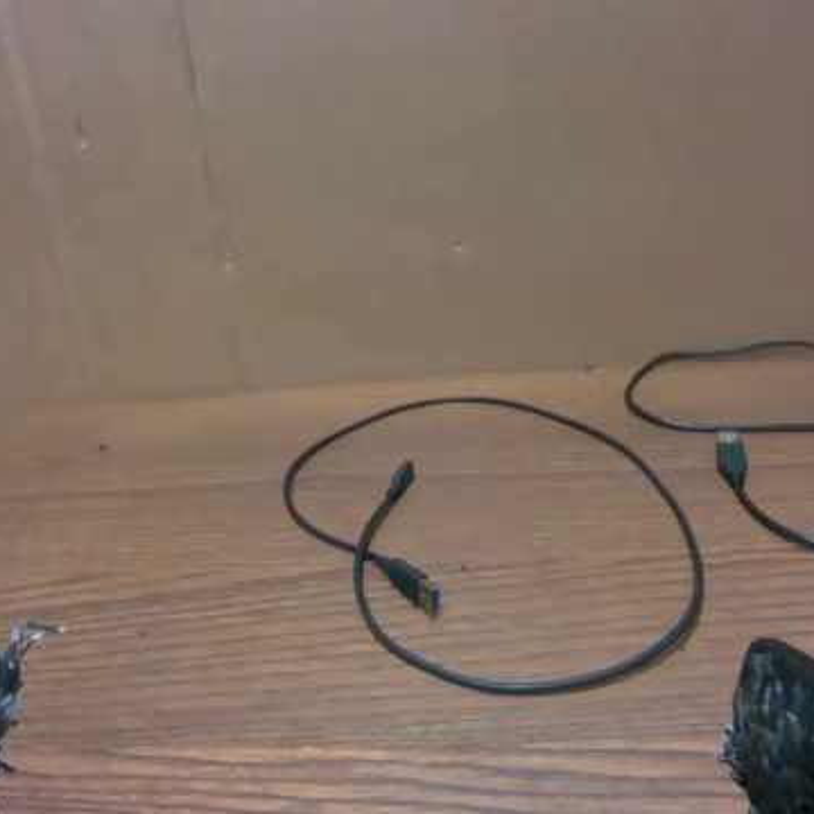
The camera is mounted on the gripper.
how much distance between gripper fingers and the small plug at <412, 579>
(Unit: meters) -> 0.297 m
